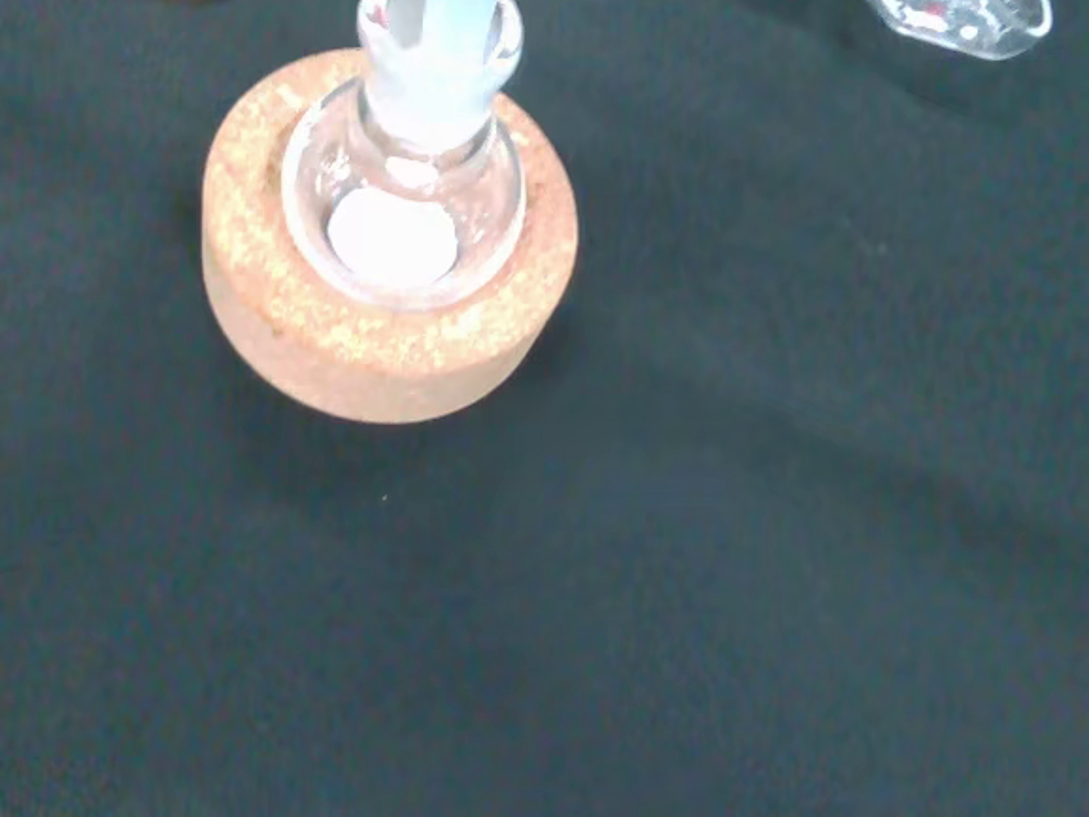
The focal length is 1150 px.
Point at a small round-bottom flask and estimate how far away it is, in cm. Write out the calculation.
Position in the image: (401, 166)
Endpoints: (325, 98), (523, 187)
Apparent size = √((523 − 325)² + (187 − 98)²) = 217 px
Physical size ≈ 4.3 cm
Distance = focal length × physical size ÷ apparent size = 1150 × 4.3 ÷ 217 = 22.8 cm
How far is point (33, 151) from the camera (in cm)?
25.4
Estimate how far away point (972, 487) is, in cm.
30.3
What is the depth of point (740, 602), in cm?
26.9
